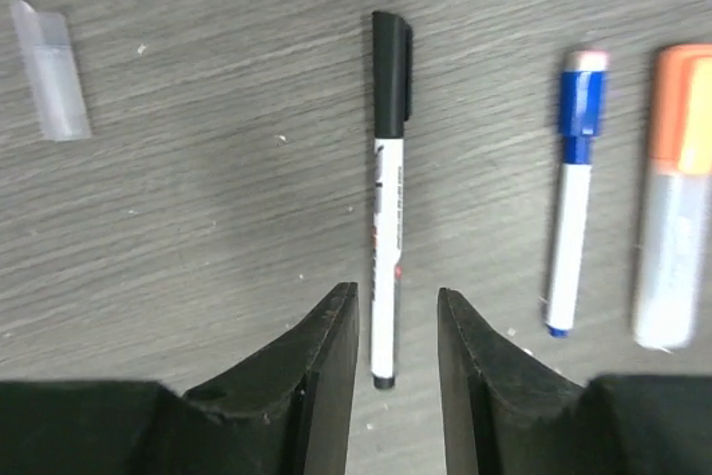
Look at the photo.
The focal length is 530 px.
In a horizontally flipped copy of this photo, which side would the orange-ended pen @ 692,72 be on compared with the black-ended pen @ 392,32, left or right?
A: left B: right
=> A
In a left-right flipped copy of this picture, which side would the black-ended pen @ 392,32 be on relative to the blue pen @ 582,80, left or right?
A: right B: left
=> A
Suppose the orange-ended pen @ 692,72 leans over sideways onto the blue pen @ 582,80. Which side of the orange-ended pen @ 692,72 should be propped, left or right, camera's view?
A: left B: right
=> A
